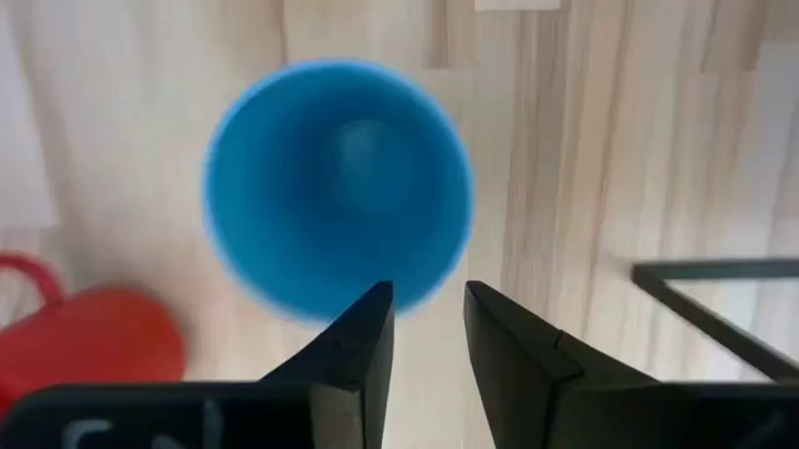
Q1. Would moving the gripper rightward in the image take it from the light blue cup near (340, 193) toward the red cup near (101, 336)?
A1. no

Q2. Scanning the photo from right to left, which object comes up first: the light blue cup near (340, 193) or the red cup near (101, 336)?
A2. the light blue cup

